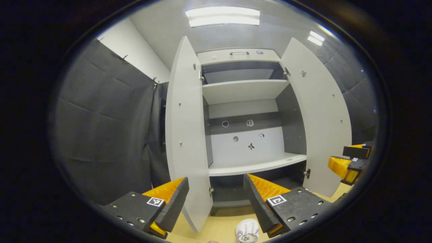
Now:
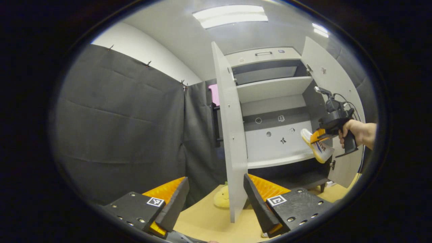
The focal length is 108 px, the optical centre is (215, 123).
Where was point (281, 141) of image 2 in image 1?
[249, 146]
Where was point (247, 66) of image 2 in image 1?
[219, 65]
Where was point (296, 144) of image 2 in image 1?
[265, 151]
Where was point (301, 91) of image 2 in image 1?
[275, 96]
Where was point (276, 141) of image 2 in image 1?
[243, 146]
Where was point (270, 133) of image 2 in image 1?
[237, 137]
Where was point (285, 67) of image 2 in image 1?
[261, 69]
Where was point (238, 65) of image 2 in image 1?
[209, 63]
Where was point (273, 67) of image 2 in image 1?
[248, 69]
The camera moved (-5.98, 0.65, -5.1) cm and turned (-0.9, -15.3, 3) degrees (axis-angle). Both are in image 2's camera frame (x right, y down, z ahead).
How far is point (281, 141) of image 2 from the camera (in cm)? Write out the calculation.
Match in image 1: (249, 146)
Lens distortion: too large to triangulate
Depth ~ 65.5 cm
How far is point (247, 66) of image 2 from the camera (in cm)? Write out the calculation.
Match in image 1: (219, 65)
Lens distortion: too large to triangulate
Depth ~ 70.8 cm
